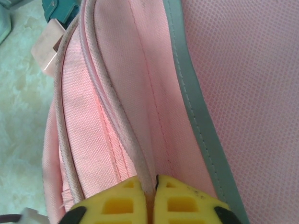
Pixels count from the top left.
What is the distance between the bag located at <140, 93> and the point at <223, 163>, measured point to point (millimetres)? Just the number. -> 53
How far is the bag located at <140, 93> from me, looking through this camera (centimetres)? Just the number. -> 9
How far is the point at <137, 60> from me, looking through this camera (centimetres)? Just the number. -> 10
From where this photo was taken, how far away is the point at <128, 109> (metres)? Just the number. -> 0.08
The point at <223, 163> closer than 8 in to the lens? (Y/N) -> Y.
